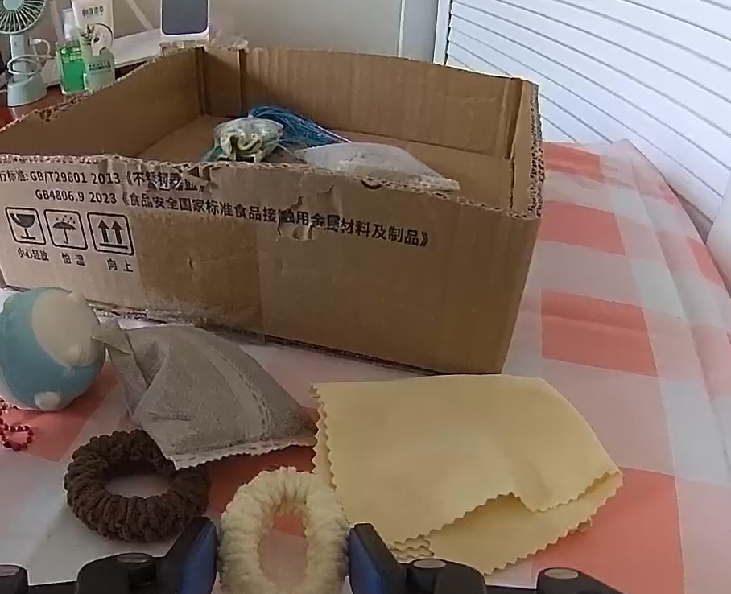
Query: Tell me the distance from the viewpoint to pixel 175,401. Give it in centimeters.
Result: 17.4 cm.
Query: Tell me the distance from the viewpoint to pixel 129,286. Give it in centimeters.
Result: 24.8 cm.
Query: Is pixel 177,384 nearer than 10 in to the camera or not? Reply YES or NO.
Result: YES.
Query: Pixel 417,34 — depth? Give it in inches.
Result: 40.1 in.
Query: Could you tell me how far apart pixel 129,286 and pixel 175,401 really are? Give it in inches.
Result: 3.7 in.
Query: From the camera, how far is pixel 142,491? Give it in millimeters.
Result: 179 mm.
